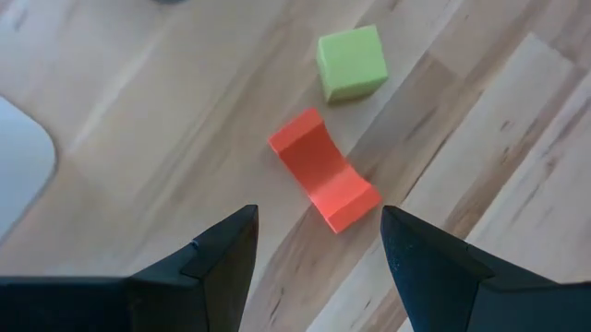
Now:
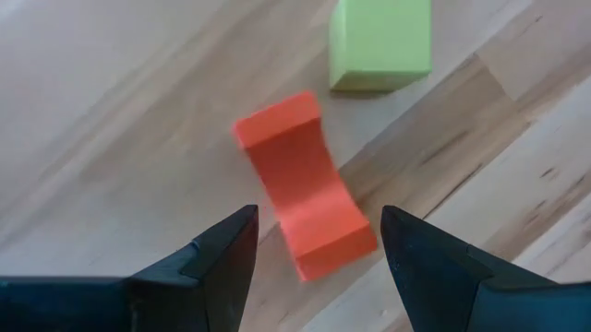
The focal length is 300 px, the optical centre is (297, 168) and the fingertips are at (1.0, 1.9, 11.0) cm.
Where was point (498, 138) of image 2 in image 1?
[459, 108]
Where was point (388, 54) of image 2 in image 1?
[358, 72]
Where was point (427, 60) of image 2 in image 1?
[383, 69]
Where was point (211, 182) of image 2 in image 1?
[258, 183]
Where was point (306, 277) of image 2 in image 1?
[336, 230]
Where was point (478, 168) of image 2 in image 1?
[450, 133]
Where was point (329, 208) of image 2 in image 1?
[343, 184]
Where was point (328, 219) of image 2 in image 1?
[344, 190]
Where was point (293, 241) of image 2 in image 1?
[322, 210]
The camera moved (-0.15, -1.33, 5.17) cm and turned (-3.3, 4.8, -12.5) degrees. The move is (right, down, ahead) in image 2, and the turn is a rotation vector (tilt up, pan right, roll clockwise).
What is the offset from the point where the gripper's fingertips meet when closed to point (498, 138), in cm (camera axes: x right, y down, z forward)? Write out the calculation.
Same point in image 1: (459, 108)
Lens distortion: small
With the camera's turn undone = (459, 108) rotated by (3.3, -4.8, 12.5) degrees = (440, 126)
Disparity in x = 440 - 498 = -58 px
Pixels from centre = 440 - 297 = 143 px
Depth = (focal length * move right - pixels from centre * move ahead) / disparity = (300 * (-0.15) - 143 * 5.17) / (-58) = (-45 - 739.31) / (-58) = -784.31 / (-58) = 13.5 cm
Right of the camera = (x - centre x) * depth / focal length = (498 - 297) * 13.5 / 300 = 9.0 cm
Down from the camera = (y - centre y) * depth / focal length = (138 - 168) * 13.5 / 300 = -1.4 cm
From the fingertips = (right, down, depth) - fingertips = (9.0, -1.4, 13.5) - (1.0, 1.9, 11.0) = (8.0, -3.3, 2.5) cm
Is that point where the fingertips would close? no
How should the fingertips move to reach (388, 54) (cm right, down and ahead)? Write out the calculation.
Same point in image 1: (358, 72)
Lens distortion: small
With the camera's turn undone = (358, 72) rotated by (3.3, -4.8, 12.5) degrees = (354, 67)
Disparity in x = 354 - 388 = -34 px
Pixels from centre = 354 - 297 = 57 px
Depth = (focal length * move right - pixels from centre * move ahead) / disparity = (300 * (-0.15) - 57 * 5.17) / (-34) = (-45 - 294.69) / (-34) = -339.69 / (-34) = 10.0 cm
Right of the camera = (x - centre x) * depth / focal length = (388 - 297) * 10.0 / 300 = 3.0 cm
Down from the camera = (y - centre y) * depth / focal length = (54 - 168) * 10.0 / 300 = -3.8 cm
From the fingertips = (right, down, depth) - fingertips = (3.0, -3.8, 10.0) - (1.0, 1.9, 11.0) = (2.0, -5.7, -1.0) cm
Is that point where the fingertips would close? no
